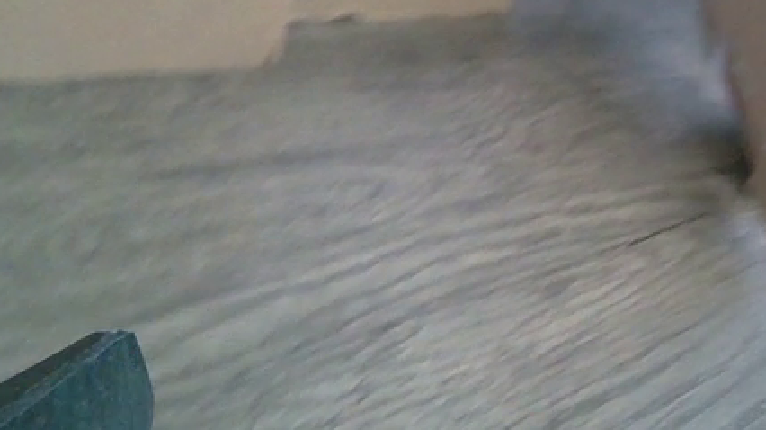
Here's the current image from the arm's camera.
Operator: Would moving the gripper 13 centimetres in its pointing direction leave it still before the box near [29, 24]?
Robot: Yep.
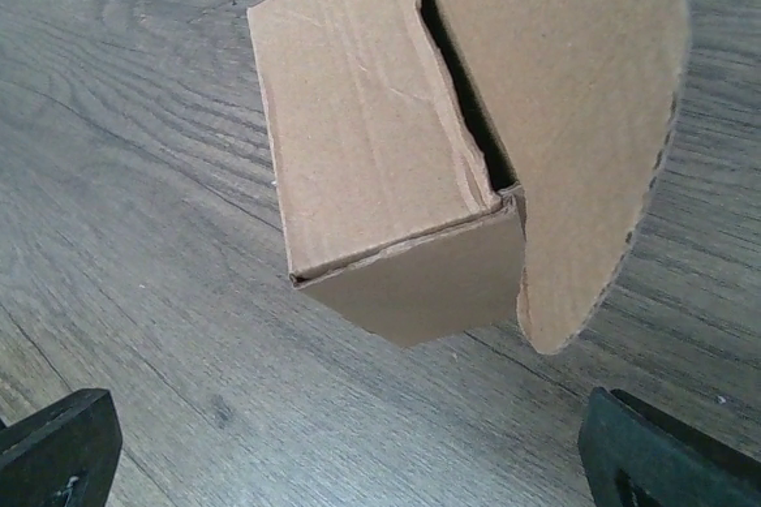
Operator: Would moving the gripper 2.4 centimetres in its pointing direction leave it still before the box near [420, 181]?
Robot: Yep.
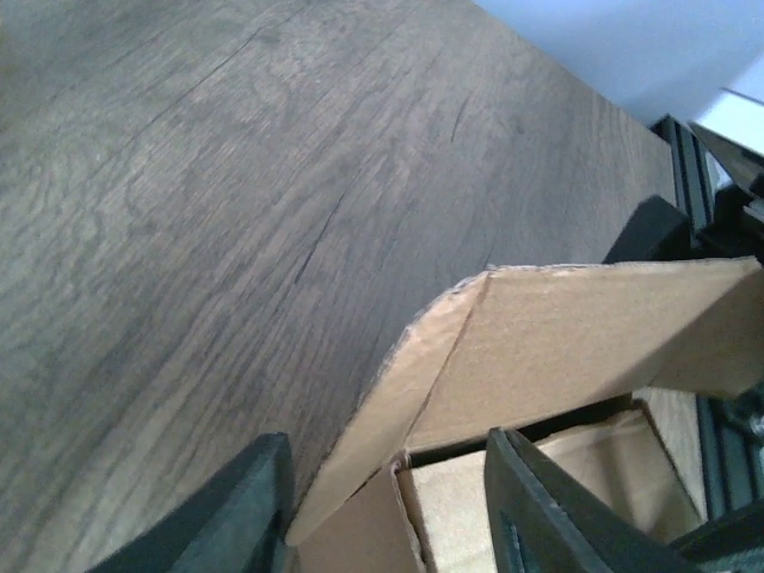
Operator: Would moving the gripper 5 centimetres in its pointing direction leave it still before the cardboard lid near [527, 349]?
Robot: Nope.
